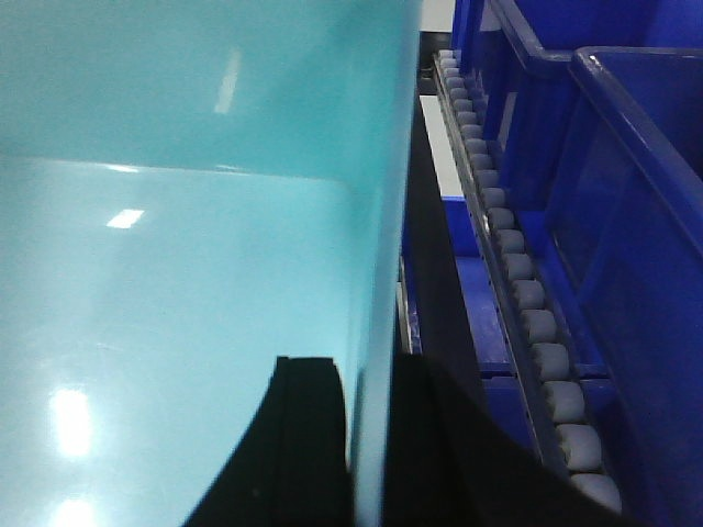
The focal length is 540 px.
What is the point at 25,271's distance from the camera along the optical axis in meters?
0.205

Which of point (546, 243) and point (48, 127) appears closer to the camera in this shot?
point (48, 127)

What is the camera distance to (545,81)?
0.470 metres

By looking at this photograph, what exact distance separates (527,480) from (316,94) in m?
0.182

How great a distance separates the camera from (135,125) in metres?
0.233

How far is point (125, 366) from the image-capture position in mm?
199

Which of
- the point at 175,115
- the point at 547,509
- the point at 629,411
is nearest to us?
the point at 547,509

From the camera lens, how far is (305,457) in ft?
0.270

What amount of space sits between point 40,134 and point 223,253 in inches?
3.80

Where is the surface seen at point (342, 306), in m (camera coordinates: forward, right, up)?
(0.221, -0.004, -0.025)

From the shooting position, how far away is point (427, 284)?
423mm

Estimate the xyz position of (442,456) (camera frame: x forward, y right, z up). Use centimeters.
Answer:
(8.0, 1.3, -3.1)

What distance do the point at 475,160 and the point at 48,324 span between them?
53.1 centimetres

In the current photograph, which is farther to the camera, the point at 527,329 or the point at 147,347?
the point at 527,329

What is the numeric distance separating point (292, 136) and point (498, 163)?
43.3 centimetres

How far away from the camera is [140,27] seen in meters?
0.206

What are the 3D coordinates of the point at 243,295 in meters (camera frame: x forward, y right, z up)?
(0.212, -0.043, -0.020)

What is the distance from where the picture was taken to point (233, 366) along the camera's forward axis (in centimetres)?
20.5

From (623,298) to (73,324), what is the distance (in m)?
0.347

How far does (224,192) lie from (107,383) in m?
0.088

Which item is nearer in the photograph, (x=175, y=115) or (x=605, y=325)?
(x=175, y=115)

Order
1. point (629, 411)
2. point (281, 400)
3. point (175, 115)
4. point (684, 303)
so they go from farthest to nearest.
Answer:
point (629, 411) > point (684, 303) > point (175, 115) > point (281, 400)

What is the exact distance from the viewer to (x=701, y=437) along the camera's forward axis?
0.299 m
